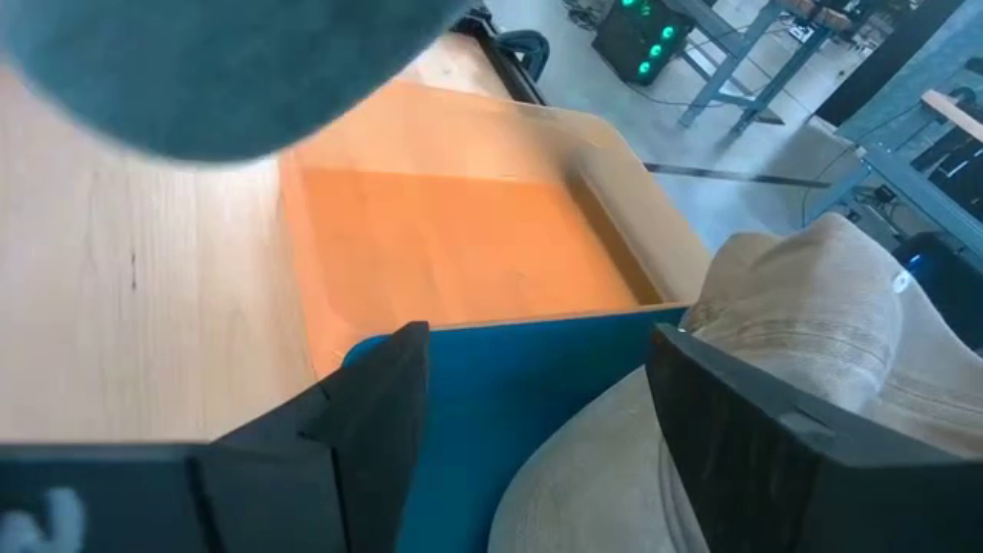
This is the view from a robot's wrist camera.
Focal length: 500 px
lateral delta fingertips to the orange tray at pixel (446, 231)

42 millimeters to the left, more or less.

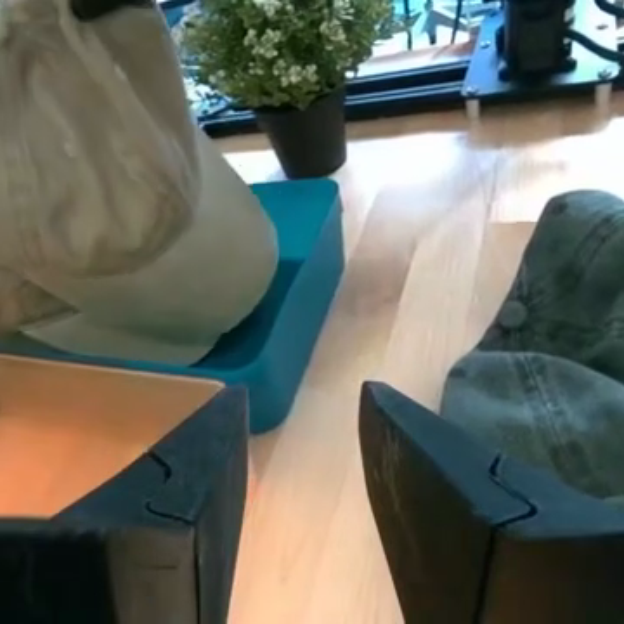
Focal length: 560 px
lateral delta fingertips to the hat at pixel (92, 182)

86 millimeters to the left, more or less.

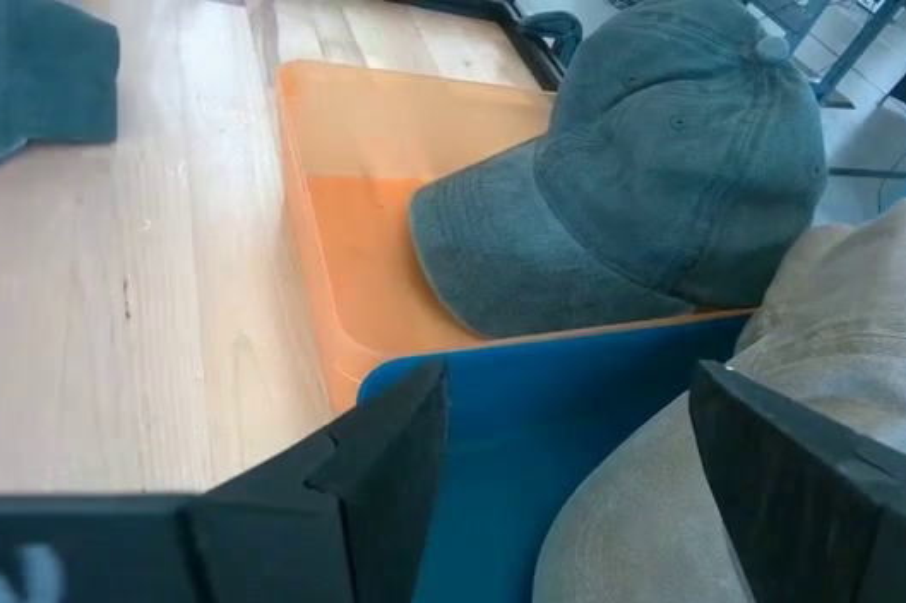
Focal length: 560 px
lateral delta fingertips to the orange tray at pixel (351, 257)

102 millimeters to the left, more or less.

